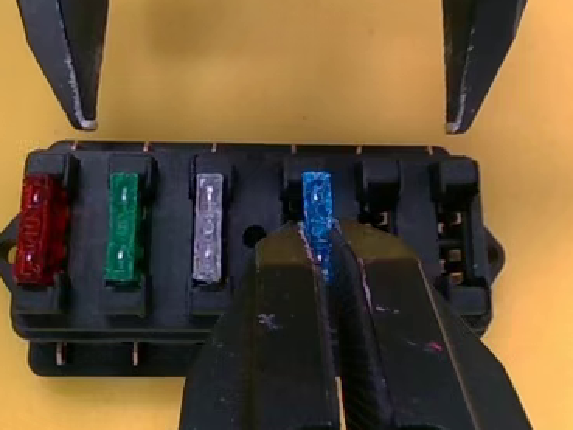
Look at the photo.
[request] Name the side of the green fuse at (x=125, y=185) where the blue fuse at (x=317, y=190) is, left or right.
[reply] right
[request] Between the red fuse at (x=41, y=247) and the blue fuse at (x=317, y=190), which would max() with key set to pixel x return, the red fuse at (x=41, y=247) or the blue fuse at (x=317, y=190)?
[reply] the blue fuse
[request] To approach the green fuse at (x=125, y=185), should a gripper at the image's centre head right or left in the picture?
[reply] left
